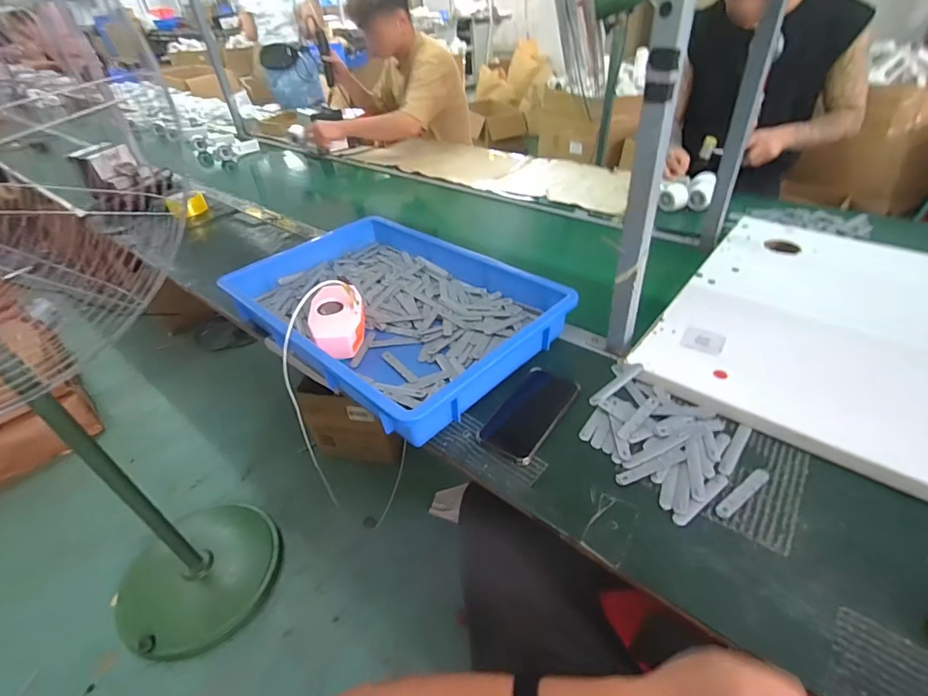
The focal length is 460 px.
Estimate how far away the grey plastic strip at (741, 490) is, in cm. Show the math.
Endpoints: (717, 516), (767, 470)
Actual size ~ 7.8 cm
Size in the image = sqrt((767 - 717)**2 + (516 - 470)**2) = 68 px
Distance from the camera = focal length * actual size / size in the image = 460 * 7.8 / 68 = 52.8 cm
